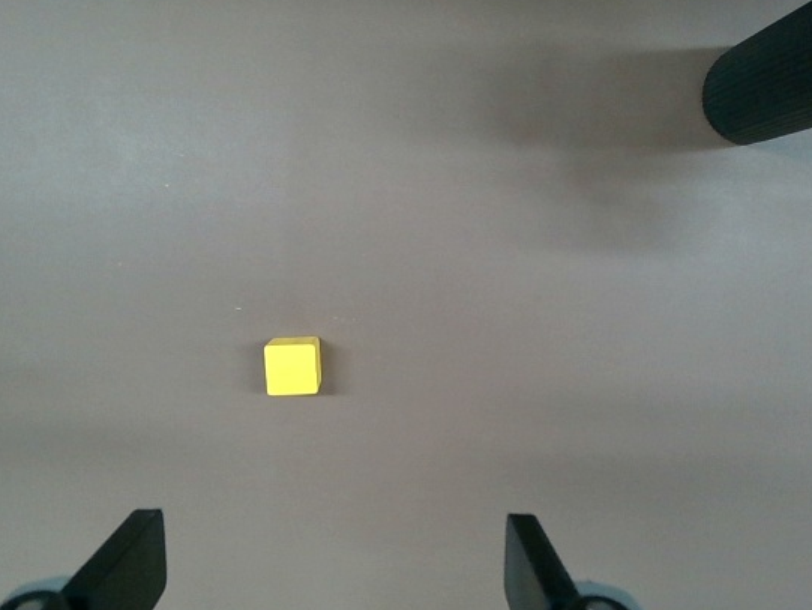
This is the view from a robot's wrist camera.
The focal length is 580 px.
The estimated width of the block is 5.3 cm.
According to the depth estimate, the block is 55.4 cm from the camera.
